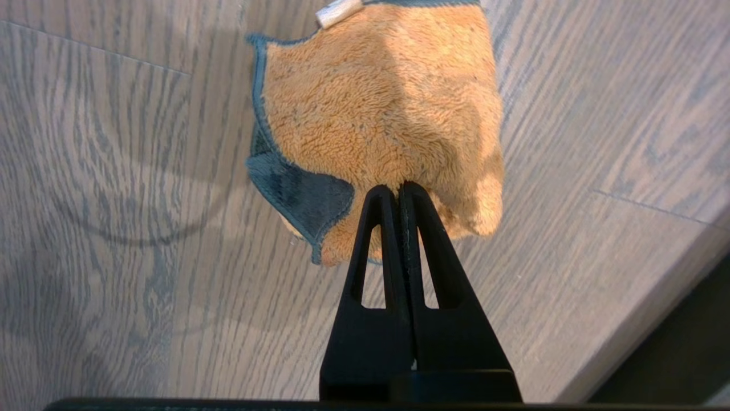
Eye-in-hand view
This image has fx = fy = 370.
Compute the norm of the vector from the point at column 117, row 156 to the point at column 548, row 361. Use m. 0.384 metres
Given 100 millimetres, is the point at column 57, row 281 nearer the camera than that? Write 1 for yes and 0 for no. 0
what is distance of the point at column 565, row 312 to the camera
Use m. 0.306 metres
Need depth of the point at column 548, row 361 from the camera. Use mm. 332 millimetres
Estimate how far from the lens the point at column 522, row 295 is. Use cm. 29.7 centimetres
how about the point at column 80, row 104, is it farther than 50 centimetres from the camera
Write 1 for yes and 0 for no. 0
